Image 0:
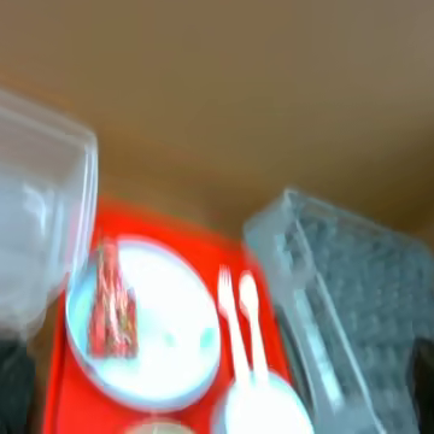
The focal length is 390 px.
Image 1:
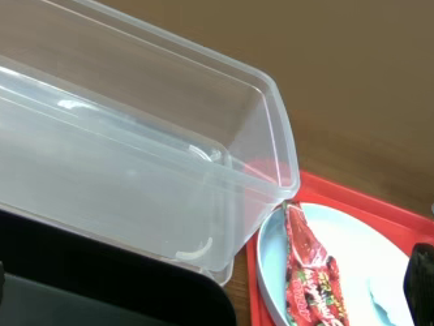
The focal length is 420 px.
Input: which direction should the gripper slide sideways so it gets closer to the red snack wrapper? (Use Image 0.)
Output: left
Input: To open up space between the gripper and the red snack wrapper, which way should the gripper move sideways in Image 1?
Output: left
